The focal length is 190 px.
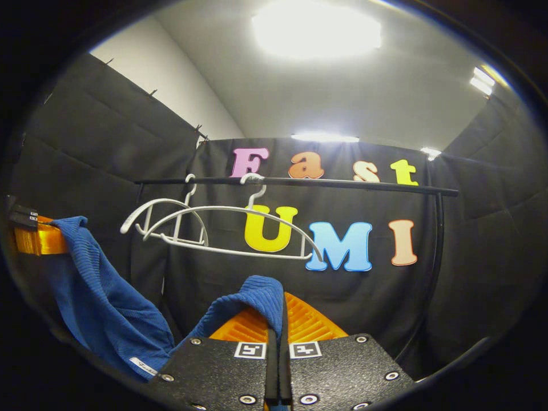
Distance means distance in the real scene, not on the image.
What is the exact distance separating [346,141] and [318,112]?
151.6cm

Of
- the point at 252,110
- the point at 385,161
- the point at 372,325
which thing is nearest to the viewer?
the point at 372,325

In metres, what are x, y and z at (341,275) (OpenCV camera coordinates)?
(0.309, 0.369, 0.747)

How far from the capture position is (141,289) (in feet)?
2.11

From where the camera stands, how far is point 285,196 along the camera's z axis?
3.353 feet

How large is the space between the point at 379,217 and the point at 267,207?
615 mm

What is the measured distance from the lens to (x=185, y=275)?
82.6cm

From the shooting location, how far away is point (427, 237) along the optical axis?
0.71 meters

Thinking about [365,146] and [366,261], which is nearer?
[366,261]

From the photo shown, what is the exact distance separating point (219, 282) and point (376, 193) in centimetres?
97.9

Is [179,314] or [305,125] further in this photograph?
[305,125]

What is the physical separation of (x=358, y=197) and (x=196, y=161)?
1117 mm

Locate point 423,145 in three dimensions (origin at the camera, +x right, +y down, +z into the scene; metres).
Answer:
(2.475, -1.161, 2.108)

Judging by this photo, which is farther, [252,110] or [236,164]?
[252,110]

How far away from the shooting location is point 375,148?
1025mm

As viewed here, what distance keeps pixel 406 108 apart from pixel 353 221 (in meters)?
2.16

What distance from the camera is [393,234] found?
0.78 m

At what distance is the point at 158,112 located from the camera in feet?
2.90

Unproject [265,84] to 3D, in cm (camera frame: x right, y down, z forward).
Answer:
(-12.0, -170.8, 180.8)

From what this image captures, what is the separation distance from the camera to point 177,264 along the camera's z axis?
85.7 centimetres

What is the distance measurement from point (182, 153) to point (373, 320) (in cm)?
164.6

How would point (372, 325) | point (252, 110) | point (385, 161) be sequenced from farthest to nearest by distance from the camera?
point (252, 110) > point (385, 161) > point (372, 325)

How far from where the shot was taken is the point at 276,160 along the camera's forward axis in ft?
3.68
